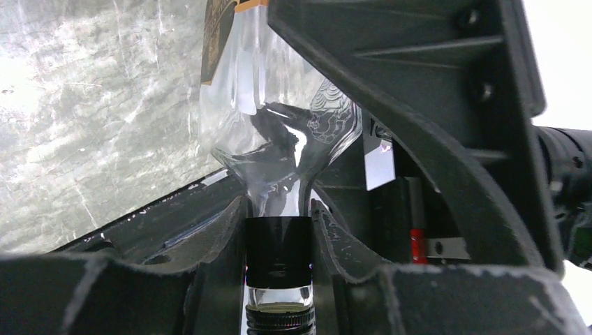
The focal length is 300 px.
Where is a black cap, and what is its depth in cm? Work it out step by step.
Position in the image: (278, 234)
Edge pixels: (278, 217), (279, 288)
Span in pixels = √((279 − 278)² + (288 − 217)²) = 71 px
Actual span ≈ 2.7 cm
Depth = focal length × actual span ÷ span in pixels = 300 × 2.7 ÷ 71 = 11.4 cm
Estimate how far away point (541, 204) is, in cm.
8.4
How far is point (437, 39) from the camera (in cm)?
10.9
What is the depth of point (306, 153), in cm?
12.6
